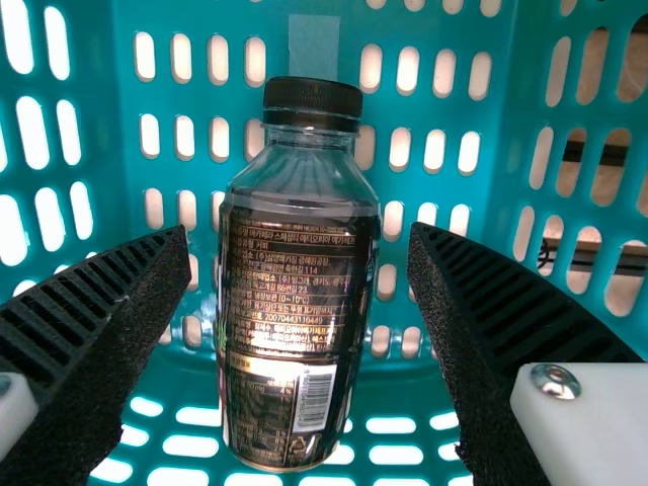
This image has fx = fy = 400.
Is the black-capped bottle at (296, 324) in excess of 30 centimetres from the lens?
No.
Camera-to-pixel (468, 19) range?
18.5 centimetres.
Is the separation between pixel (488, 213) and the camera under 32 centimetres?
Yes.
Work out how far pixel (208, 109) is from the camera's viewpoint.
19.7 centimetres.
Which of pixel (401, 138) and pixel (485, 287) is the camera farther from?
Pixel (401, 138).
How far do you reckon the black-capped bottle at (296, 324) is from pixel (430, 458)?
10.9 centimetres.
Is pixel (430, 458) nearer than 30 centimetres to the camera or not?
Yes.
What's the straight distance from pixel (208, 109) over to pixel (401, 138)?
9.8 centimetres.
